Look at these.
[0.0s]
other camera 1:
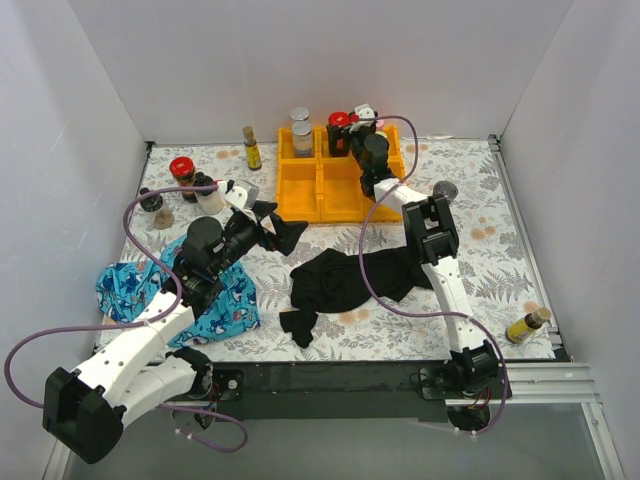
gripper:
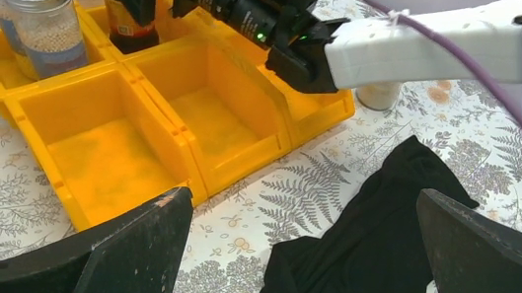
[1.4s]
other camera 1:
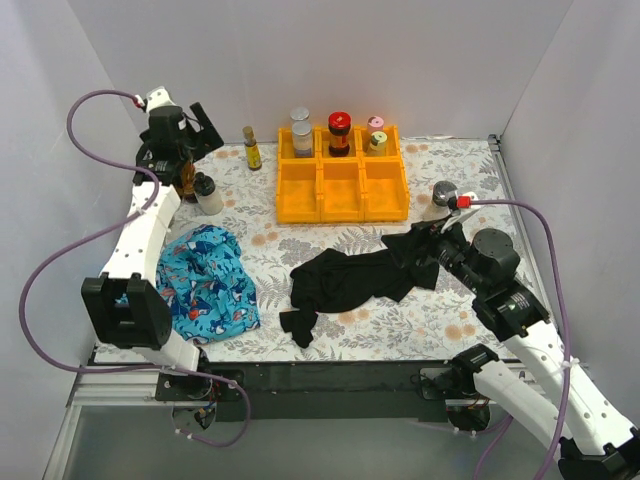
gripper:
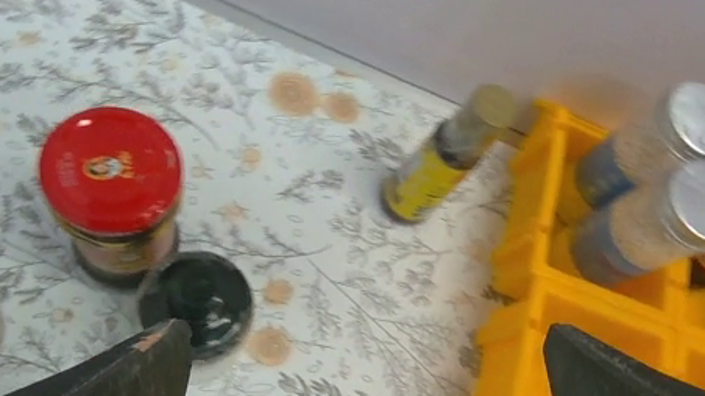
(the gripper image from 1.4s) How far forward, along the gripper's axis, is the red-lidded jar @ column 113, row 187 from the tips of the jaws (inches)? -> 5.1 in
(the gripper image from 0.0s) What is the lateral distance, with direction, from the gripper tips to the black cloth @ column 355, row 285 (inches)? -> right by 2.0 in
